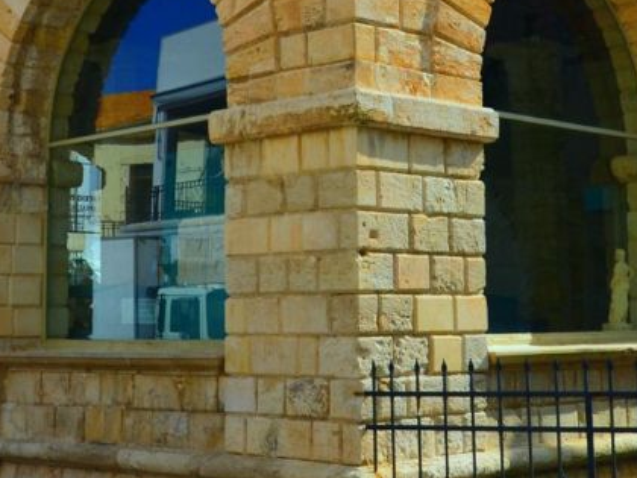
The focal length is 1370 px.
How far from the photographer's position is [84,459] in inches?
373

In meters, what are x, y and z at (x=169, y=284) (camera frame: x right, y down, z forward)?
(-1.06, 0.32, 9.72)

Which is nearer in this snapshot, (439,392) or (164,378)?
(439,392)

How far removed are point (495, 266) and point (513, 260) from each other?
0.83 ft

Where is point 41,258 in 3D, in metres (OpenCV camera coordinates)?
(-2.14, 0.15, 10.58)

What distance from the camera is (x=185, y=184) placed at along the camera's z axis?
964 cm

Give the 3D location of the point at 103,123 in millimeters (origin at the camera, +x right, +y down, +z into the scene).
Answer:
(-1661, -891, 10517)

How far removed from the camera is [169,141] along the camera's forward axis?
9.87 meters

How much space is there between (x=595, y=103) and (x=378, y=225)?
10.8 feet

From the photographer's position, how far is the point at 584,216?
10.3 m

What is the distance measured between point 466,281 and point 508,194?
1.32 meters

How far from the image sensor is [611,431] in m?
7.19

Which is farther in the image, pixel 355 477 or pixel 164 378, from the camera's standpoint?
pixel 164 378

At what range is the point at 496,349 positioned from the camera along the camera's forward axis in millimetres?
8737

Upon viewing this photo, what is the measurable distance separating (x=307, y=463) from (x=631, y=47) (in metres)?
4.50

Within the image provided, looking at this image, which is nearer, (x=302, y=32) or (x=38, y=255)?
(x=302, y=32)

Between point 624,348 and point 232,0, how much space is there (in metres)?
3.57

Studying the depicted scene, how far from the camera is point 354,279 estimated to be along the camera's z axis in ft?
25.8

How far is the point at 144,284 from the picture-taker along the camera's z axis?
392 inches

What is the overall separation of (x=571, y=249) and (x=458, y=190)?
78.3 inches

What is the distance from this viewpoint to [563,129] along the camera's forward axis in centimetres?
1020
